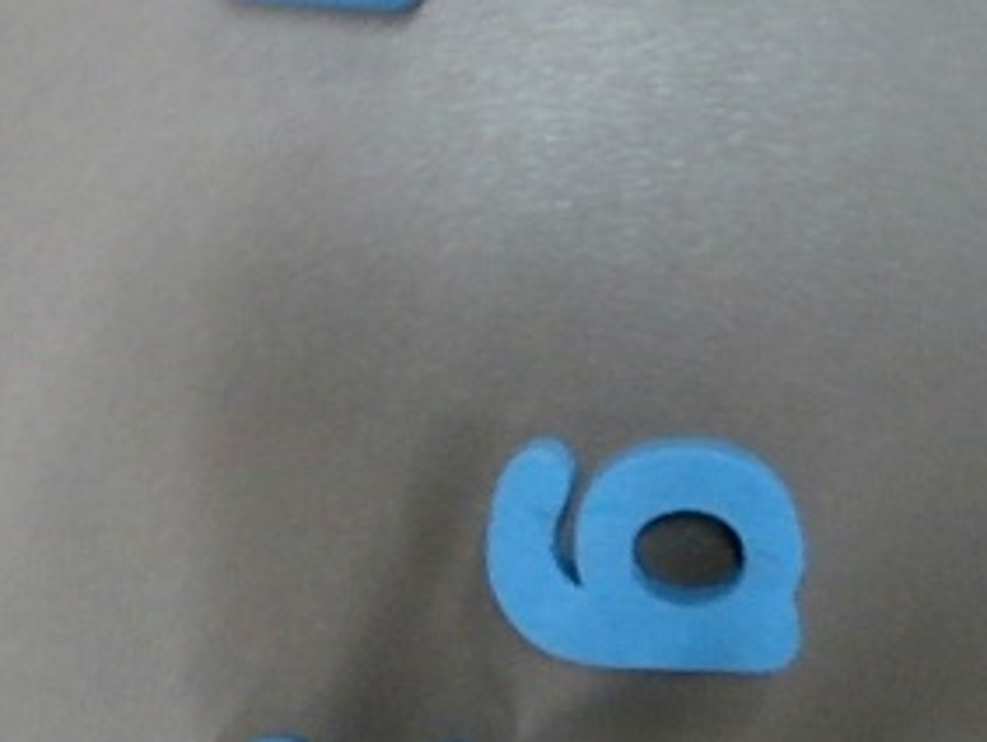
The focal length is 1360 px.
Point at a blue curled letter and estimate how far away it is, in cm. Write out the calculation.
Position in the image: (593, 607)
Edge pixels: (488, 556), (803, 556)
Apparent span = 803 − 488 = 315 px
Real span ≈ 3.2 cm
Distance = focal length × real span / apparent span = 1360 × 3.2 / 315 = 13.8 cm
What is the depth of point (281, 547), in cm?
15.2
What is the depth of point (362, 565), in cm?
15.0
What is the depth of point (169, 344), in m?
0.152
